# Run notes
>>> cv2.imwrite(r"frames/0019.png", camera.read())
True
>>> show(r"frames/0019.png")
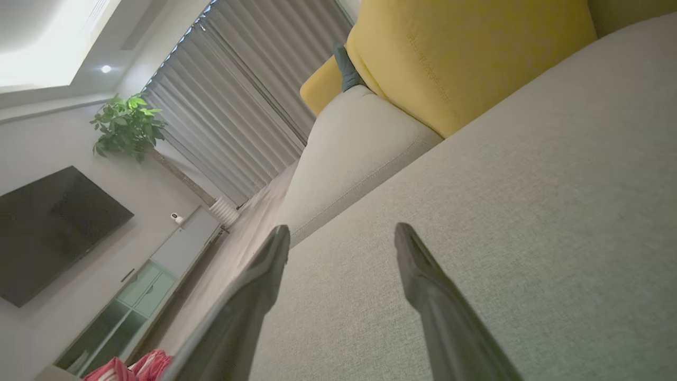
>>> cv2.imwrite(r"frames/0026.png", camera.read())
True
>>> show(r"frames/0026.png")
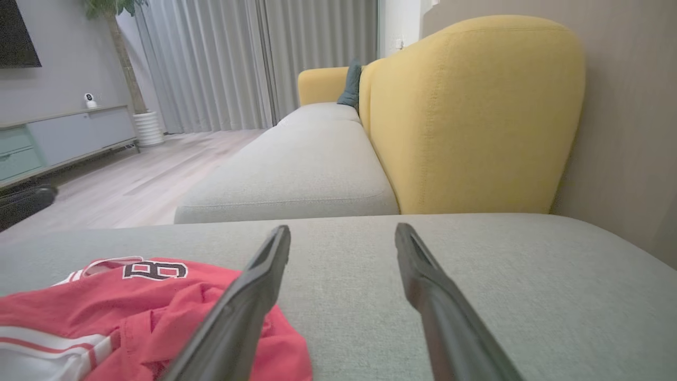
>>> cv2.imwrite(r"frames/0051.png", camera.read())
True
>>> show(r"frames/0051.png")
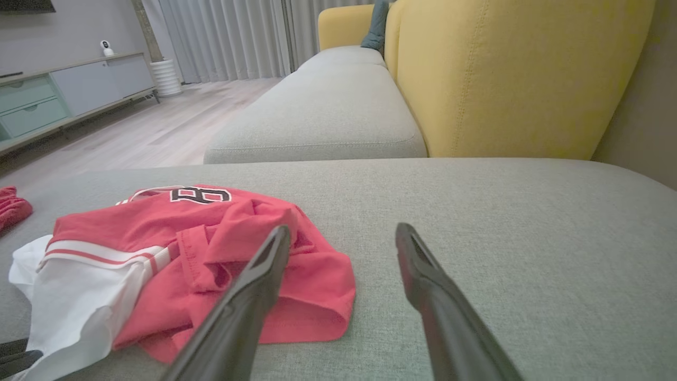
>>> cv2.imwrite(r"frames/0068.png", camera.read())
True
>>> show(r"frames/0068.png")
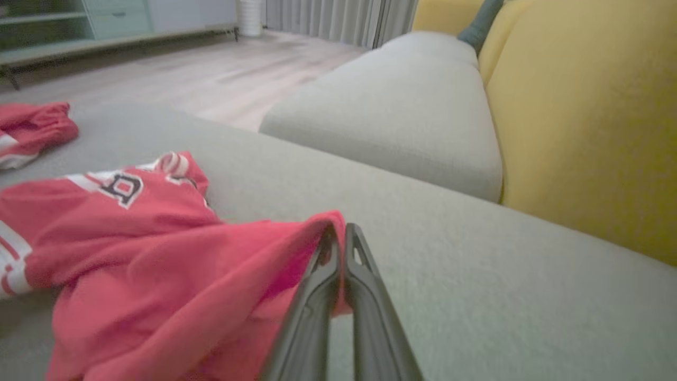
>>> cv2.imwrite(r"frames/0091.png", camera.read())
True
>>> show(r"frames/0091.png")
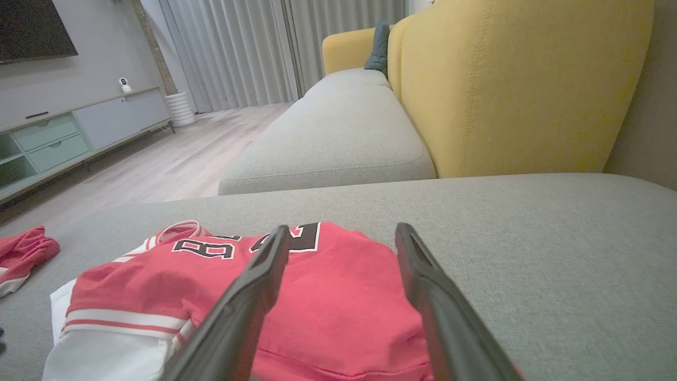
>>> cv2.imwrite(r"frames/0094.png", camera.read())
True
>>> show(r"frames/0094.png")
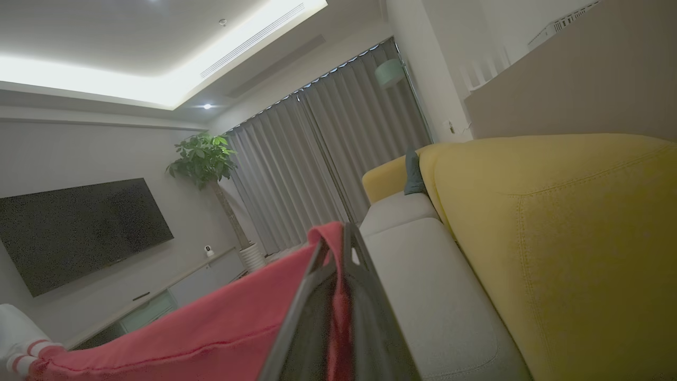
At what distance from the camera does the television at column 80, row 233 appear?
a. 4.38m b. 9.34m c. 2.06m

c

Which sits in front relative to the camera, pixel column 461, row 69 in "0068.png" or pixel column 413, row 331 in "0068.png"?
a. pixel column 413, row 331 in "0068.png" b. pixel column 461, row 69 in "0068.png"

a

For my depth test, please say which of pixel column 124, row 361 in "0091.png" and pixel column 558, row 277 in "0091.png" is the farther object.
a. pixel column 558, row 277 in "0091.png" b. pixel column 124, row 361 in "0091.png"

a

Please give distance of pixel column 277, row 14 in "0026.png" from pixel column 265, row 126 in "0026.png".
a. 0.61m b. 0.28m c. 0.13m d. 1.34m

d

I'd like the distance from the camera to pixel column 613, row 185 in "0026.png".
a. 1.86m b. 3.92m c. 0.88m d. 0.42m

d

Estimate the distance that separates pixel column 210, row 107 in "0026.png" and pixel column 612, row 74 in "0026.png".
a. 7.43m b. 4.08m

b

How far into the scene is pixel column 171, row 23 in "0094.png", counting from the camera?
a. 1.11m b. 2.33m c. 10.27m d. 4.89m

b

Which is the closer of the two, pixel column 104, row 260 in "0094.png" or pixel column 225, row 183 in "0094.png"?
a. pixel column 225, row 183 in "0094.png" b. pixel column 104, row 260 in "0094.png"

b

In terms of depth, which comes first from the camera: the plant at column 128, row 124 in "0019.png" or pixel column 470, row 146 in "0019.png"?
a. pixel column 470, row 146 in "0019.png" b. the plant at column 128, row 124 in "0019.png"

a

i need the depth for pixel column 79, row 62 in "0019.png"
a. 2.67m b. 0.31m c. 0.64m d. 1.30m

a

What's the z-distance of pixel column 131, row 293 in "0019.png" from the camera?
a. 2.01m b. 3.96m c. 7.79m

a

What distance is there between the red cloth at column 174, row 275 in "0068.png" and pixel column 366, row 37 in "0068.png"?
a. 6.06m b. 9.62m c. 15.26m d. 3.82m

d

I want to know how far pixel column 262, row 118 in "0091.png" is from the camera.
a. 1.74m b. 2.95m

b

